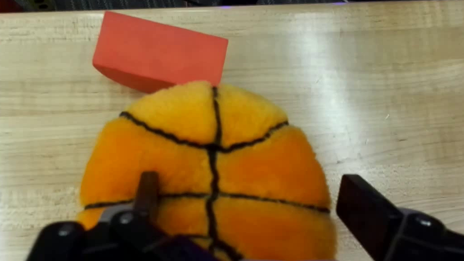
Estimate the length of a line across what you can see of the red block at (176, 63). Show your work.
Actual size ≈ 8.0 cm
Opposite edges: (97, 44), (221, 74)
Apparent size = √((221 − 97)² + (74 − 44)²) = 128 px
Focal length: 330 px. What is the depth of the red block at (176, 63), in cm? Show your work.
Depth = focal length × actual size ÷ apparent size = 330 × 8.0 ÷ 128 = 20.6 cm
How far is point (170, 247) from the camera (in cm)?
9.2
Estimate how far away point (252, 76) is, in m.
0.250
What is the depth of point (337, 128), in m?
0.251
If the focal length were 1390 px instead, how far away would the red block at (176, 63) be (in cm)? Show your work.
Depth = focal length × actual size ÷ apparent size = 1390 × 8.0 ÷ 128 = 86.9 cm
